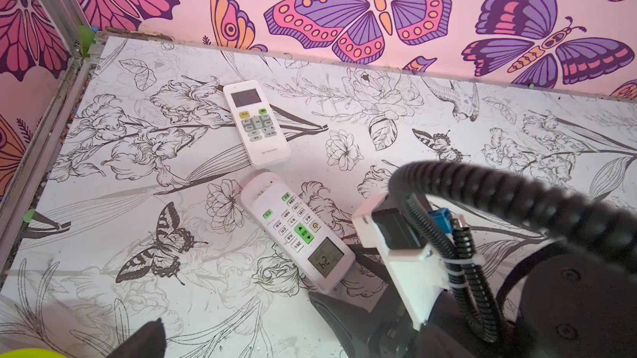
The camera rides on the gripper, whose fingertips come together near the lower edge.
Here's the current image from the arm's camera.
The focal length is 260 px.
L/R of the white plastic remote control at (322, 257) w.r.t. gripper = Right.
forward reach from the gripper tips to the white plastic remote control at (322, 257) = 0.16 metres.
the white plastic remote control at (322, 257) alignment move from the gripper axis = Right by 0.04 metres / down by 0.10 metres.
